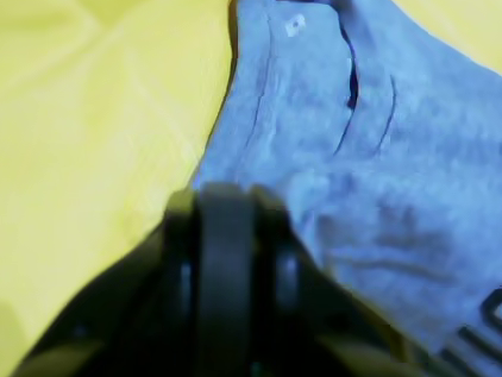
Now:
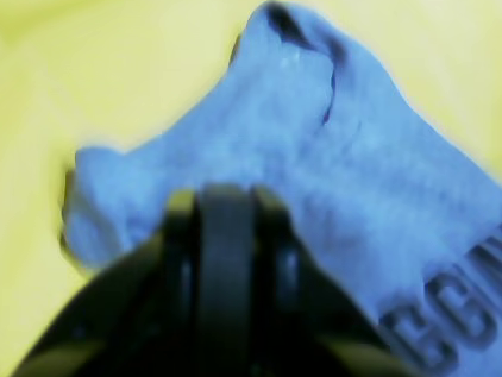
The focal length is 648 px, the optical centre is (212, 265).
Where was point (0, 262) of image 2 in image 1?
[93, 241]
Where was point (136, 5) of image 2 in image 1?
out of view
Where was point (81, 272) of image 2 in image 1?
hidden
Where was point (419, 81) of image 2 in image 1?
out of view
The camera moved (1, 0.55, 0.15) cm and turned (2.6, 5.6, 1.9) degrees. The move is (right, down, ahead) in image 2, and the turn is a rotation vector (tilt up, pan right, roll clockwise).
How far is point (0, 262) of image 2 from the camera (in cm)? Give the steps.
Same point in image 1: (93, 241)
Lens distortion: small
With the camera's turn undone = (93, 241) rotated by (-2.6, -5.6, -1.9) degrees = (26, 275)
Parallax in x = 26 - 0 = 26 px
Pixels from centre = 26 - 212 = -186 px
Depth = (focal length * move right - pixels from centre * move ahead) / parallax = (648 * 1 - (-186) * 0.15) / 26 = (648 - (-27.9)) / 26 = 675.9 / 26 = 26.0 cm
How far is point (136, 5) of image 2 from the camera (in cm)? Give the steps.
Same point in image 1: out of view, so can't triangulate
Estimated depth: about 35.6 cm
